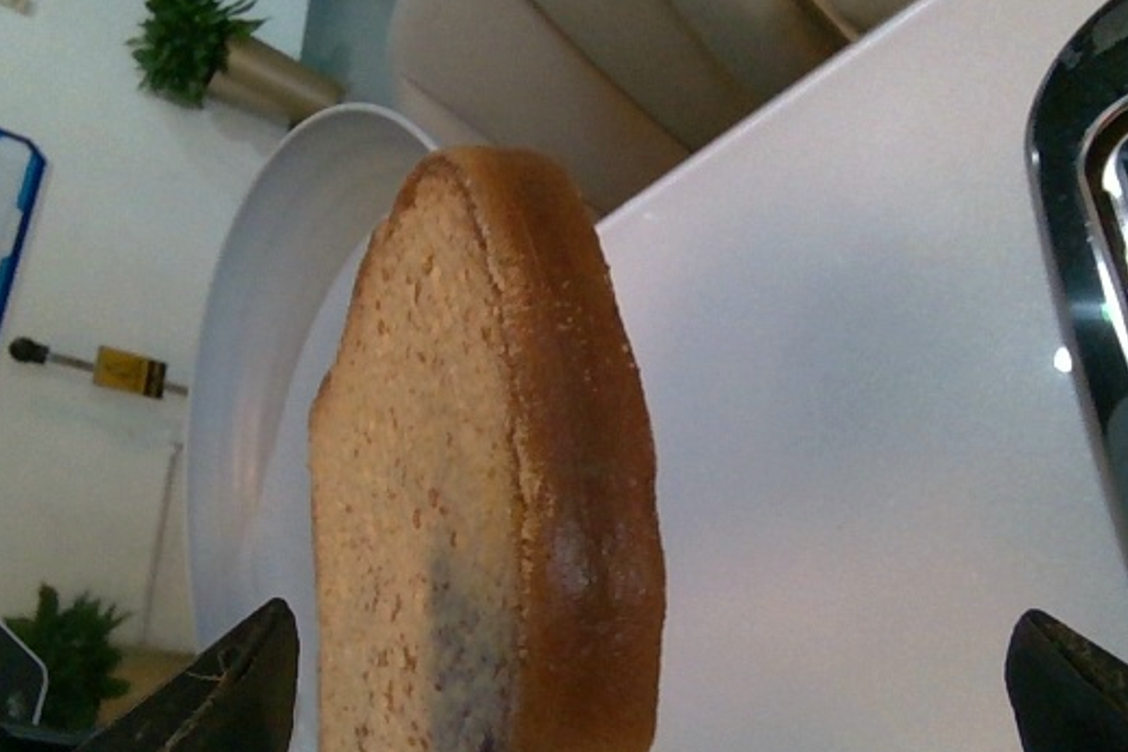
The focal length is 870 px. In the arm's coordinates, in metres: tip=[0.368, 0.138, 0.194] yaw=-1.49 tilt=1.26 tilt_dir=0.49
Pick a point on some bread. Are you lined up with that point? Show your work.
Bread: at (483, 500)
Where the gripper would land if it went straight down: (648, 635)
Gap right in the image ≈ -0.013 m
Gap up in the image ≈ 0.017 m
Image right, in the arm's axes = (cos(yaw), sin(yaw)) = (cos(-1.49), sin(-1.49)) = (0.081, -0.997)
Image up, in the arm's axes = (-sin(yaw), cos(yaw)) = (0.997, 0.081)
Move = gap right × image right + gap up × image up = -0.013 × (0.081, -0.997) + 0.017 × (0.997, 0.081) = (0.016, 0.014) m
Goal = tip + move = (0.368, 0.138) + (0.016, 0.014) = (0.384, 0.152) m
Distance to move = √(0.016² + 0.014²) = 0.021 m
Lined up (within 0.02 m)? 0.021 ≥ 0.02, so no
